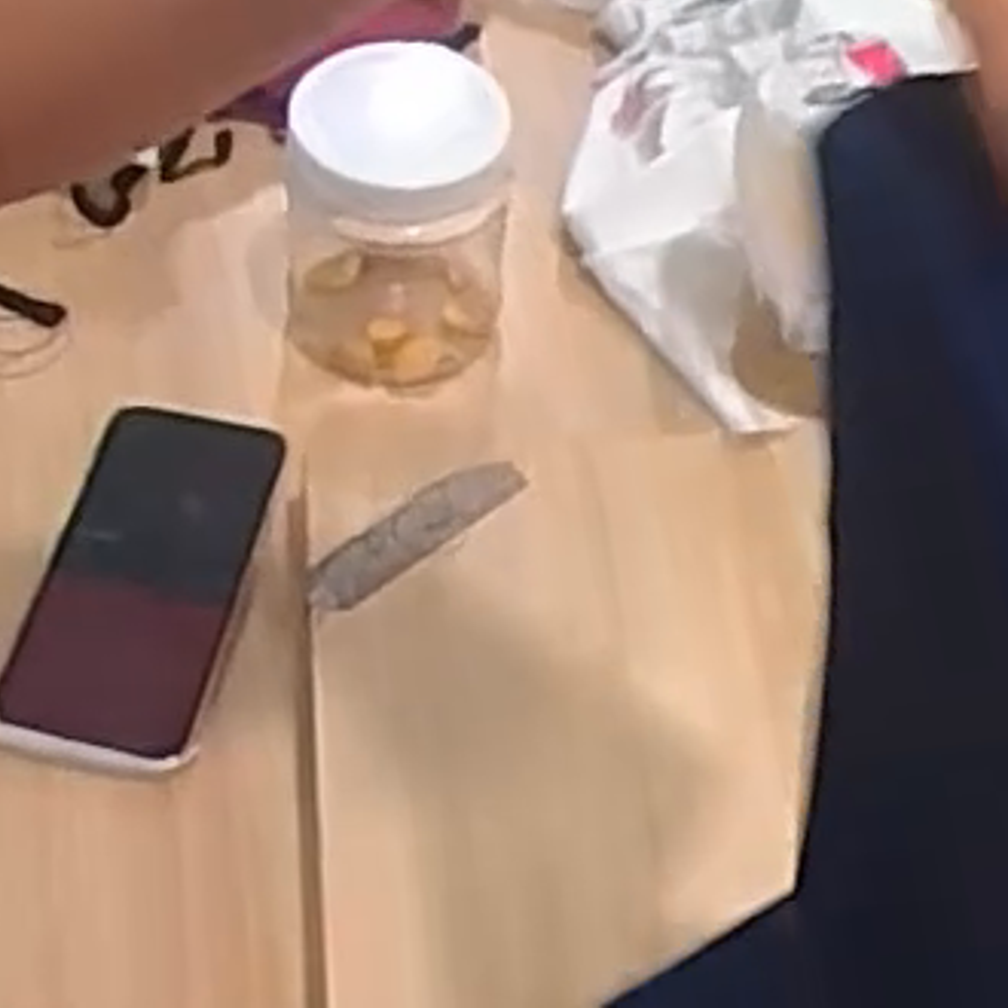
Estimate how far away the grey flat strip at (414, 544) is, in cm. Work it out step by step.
Endpoints: (309, 602), (511, 462)
Real size ~ 9.5 cm
Size in the image = sqrt((511 - 309)**2 + (602 - 462)**2) = 246 px
Focal length ~ 1730 px
Distance = focal length * real size / size in the image = 1730 * 9.5 / 246 = 66.8 cm
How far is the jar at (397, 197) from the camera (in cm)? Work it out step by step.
Endpoints: (406, 43), (389, 391)
Real size ~ 15.1 cm
Size in the image = sqrt((406 - 389)**2 + (391 - 43)**2) = 348 px
Distance = focal length * real size / size in the image = 1730 * 15.1 / 348 = 75.1 cm
